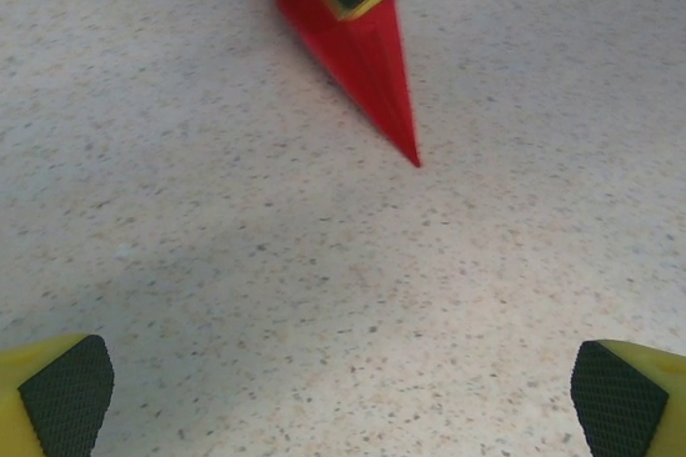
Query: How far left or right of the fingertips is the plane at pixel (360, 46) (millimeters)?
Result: 11 mm right
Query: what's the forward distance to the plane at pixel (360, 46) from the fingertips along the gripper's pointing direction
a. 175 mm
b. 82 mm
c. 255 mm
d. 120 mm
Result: c
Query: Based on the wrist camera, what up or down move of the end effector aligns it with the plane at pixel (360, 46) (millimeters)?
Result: 8 mm up
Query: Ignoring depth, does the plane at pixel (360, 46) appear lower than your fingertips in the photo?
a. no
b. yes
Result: a
